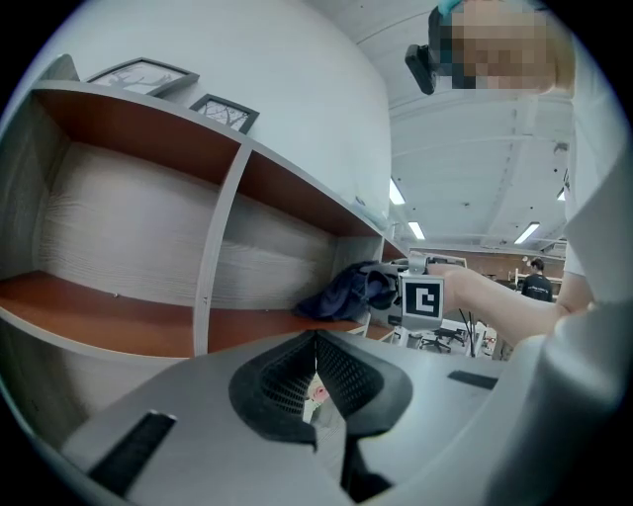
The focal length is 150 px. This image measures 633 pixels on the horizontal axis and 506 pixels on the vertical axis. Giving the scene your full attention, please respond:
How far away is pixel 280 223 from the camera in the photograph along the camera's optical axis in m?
0.30

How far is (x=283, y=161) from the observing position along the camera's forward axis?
14.6 centimetres

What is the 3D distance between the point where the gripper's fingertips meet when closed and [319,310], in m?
0.20

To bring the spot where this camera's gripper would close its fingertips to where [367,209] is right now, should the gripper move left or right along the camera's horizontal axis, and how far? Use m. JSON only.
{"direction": "right", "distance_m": 0.087}

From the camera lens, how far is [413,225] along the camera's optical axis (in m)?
3.33

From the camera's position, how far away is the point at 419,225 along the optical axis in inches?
129.88

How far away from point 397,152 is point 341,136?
6.287ft

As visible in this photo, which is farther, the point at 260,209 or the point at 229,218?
the point at 260,209

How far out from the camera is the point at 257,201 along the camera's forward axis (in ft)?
0.85

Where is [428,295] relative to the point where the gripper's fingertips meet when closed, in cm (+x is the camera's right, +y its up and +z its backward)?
(12.6, 0.3, -4.1)

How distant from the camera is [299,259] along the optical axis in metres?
0.33

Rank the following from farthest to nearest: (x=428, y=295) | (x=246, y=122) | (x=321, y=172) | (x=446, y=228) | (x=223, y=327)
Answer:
1. (x=446, y=228)
2. (x=321, y=172)
3. (x=246, y=122)
4. (x=223, y=327)
5. (x=428, y=295)

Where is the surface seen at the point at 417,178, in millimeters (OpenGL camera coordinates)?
(1630, 1215, -1988)

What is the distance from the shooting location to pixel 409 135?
1361 mm

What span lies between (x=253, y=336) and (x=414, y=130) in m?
2.28

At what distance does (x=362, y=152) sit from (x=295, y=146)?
331 millimetres

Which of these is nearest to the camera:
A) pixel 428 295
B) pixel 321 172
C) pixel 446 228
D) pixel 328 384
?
pixel 328 384

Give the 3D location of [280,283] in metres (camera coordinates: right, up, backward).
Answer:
(-0.077, -0.063, -0.305)

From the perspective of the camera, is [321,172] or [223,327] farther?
[321,172]

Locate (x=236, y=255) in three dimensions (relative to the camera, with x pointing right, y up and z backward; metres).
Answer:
(-0.141, -0.004, -0.244)

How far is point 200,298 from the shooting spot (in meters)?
0.10

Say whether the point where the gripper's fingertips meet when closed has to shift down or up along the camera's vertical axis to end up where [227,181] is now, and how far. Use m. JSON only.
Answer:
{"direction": "up", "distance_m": 0.119}

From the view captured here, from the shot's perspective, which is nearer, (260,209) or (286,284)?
(260,209)

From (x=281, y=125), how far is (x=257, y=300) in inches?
15.26

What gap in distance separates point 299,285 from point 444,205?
3.39m

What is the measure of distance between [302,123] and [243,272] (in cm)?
38.4

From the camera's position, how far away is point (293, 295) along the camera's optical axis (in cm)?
32.8
